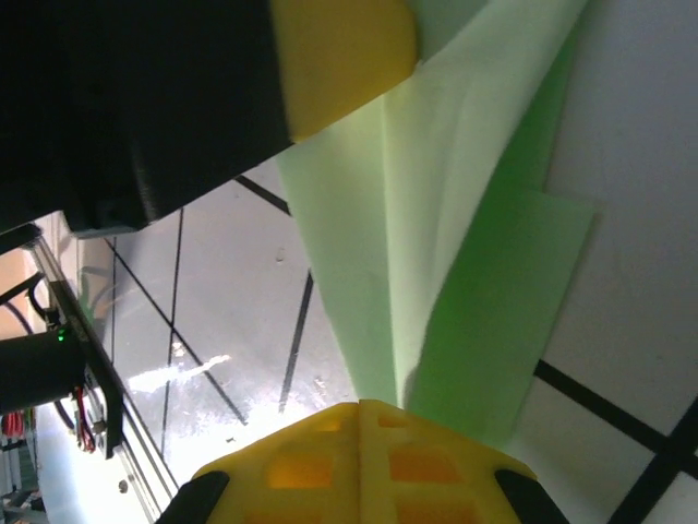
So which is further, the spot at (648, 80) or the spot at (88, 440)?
The spot at (88, 440).

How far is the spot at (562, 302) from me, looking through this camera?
8.5 cm.

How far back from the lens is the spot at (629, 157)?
7.4 cm.

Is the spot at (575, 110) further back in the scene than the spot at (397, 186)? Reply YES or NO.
NO.

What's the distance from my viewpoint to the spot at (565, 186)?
8.2 cm.

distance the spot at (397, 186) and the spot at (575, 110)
4.3 cm.

